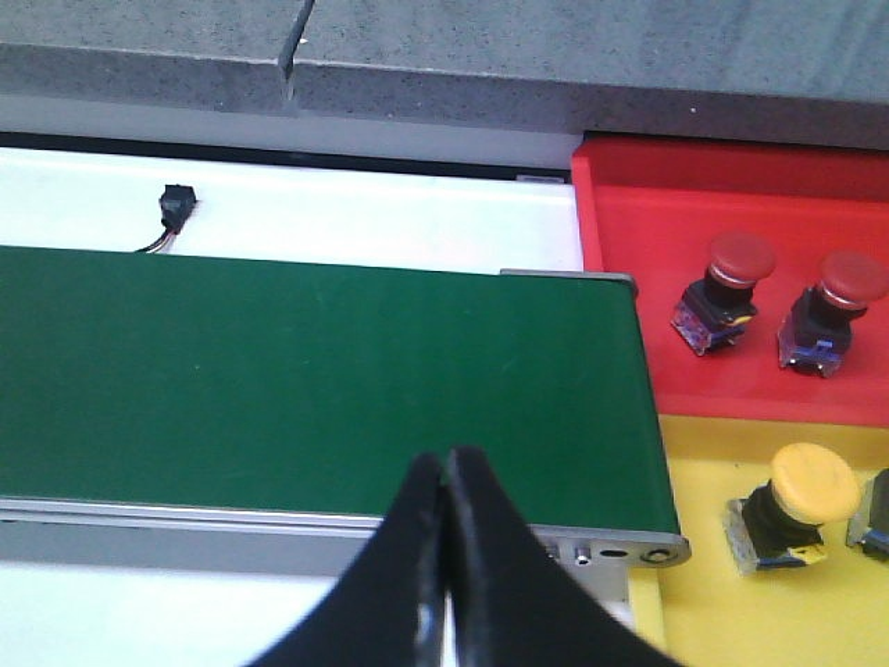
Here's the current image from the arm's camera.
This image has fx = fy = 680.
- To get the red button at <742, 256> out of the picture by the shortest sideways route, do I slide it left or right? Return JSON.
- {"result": "right"}
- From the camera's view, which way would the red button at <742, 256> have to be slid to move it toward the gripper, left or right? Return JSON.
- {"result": "left"}
